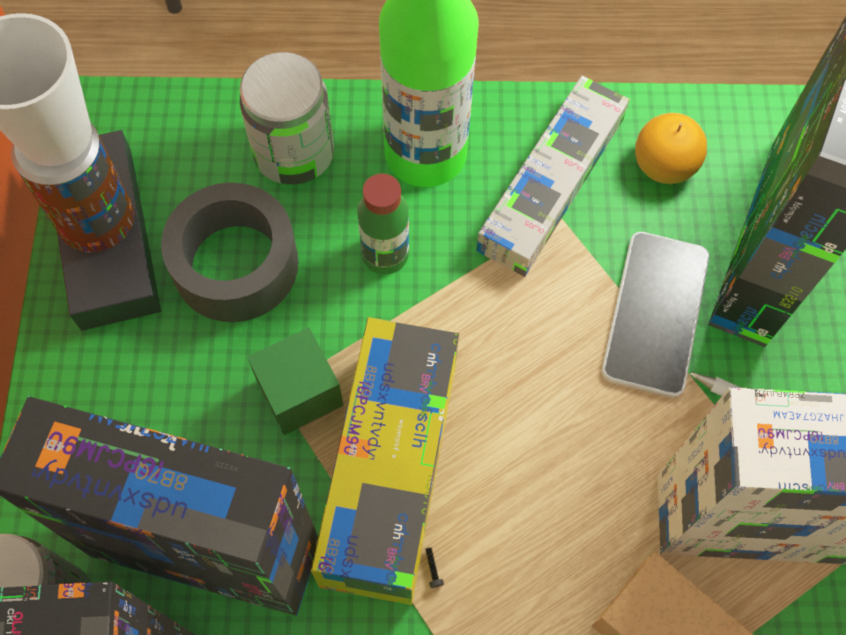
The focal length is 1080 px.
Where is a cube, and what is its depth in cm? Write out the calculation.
Location: (296, 380)
Endpoints: (277, 342), (316, 418)
Span in the image = sqrt((316 - 277)^2 + (418 - 342)^2) = 85 px
Real span: about 7.1 cm
Depth = focal length * real span / span in the image = 1080 * 7.1 / 85 = 90.2 cm
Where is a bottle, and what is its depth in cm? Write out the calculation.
Location: (383, 225)
Endpoints: (359, 224), (408, 224)
Span in the image = 408 - 359 = 49 px
Real span: about 4.0 cm
Depth = focal length * real span / span in the image = 1080 * 4.0 / 49 = 88.2 cm
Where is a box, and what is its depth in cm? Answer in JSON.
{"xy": [162, 504], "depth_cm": 63.7}
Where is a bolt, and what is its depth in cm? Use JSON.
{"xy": [433, 570], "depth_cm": 83.7}
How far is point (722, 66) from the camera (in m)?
1.966
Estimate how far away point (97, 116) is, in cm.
100.7
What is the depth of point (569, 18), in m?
2.006
